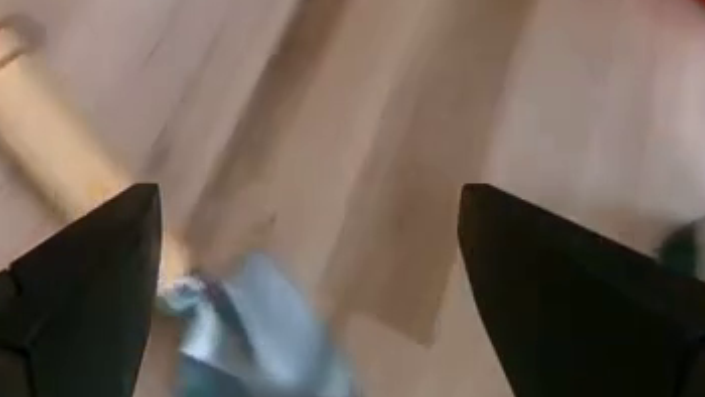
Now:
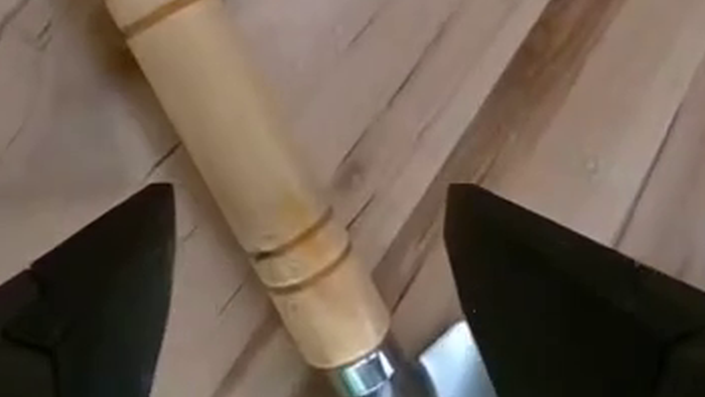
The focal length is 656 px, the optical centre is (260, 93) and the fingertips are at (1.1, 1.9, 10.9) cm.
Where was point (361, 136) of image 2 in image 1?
[163, 128]
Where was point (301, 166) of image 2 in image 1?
[116, 164]
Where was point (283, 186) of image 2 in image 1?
[95, 183]
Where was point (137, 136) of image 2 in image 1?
out of view
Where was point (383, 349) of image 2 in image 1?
[193, 277]
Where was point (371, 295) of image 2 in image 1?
[180, 239]
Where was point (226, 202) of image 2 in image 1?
[59, 202]
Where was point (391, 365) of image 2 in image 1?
[203, 289]
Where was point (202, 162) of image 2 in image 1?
[36, 174]
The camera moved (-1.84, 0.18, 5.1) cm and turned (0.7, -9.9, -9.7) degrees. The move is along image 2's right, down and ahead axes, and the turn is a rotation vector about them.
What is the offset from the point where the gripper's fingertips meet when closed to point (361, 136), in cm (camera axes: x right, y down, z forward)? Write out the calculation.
In image 1: (163, 128)
Lens distortion: small
Corrected for the turn = (163, 128) rotated by (-0.7, 9.9, 9.7) degrees = (271, 128)
Shift in x = 271 - 361 = -90 px
Pixels from centre = 271 - 260 = 11 px
Depth = (focal length · move right - pixels from centre · move ahead) / shift = (656 · (-1.84) - 11 · 5.1) / (-90) = (-1207.04 - 56.1) / (-90) = -1263.14 / (-90) = 14.0 cm
Right of the camera = (x - centre x) · depth / focal length = (361 - 260) · 14.0 / 656 = 2.2 cm
Down from the camera = (y - centre y) · depth / focal length = (136 - 93) · 14.0 / 656 = 0.9 cm
From the fingertips = (right, down, depth) - fingertips = (2.2, 0.9, 14.0) - (1.1, 1.9, 10.9) = (1.1, -1.0, 3.1) cm
If I closed now, would that point be between the fingertips? no
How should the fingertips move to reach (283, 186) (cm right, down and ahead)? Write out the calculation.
In image 1: (95, 183)
Lens distortion: small
Corrected for the turn = (95, 183) rotated by (-0.7, 9.9, 9.7) degrees = (198, 170)
Shift in x = 198 - 283 = -85 px
Pixels from centre = 198 - 260 = -62 px
Depth = (focal length · move right - pixels from centre · move ahead) / shift = (656 · (-1.84) - (-62) · 5.1) / (-85) = (-1207.04 - (-316.2)) / (-85) = -890.84 / (-85) = 10.5 cm
Right of the camera = (x - centre x) · depth / focal length = (283 - 260) · 10.5 / 656 = 0.4 cm
Down from the camera = (y - centre y) · depth / focal length = (186 - 93) · 10.5 / 656 = 1.5 cm
From the fingertips = (right, down, depth) - fingertips = (0.4, 1.5, 10.5) - (1.1, 1.9, 10.9) = (-0.7, -0.4, -0.4) cm
If I closed now, would that point be between the fingertips? yes
